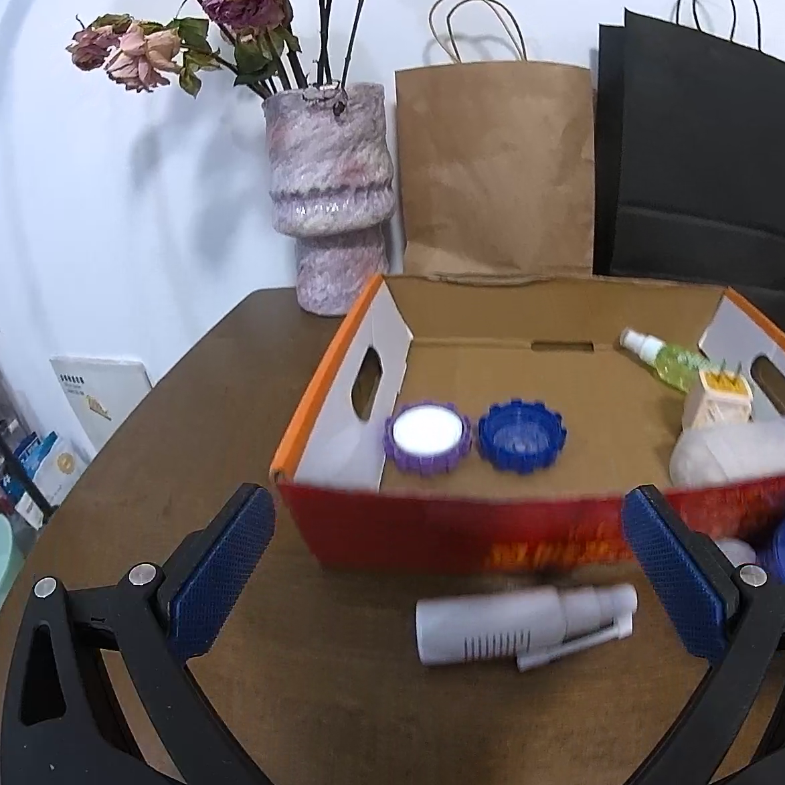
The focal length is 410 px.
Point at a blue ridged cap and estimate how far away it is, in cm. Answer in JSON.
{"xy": [522, 435], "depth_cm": 24.8}
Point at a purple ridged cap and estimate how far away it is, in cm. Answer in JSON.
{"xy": [427, 435], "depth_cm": 24.1}
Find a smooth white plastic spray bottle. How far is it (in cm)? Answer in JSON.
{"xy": [523, 623], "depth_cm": 13.9}
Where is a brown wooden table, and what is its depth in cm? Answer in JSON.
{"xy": [136, 449], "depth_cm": 25.2}
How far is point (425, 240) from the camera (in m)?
0.433
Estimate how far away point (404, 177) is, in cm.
40.6
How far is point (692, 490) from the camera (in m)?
0.139
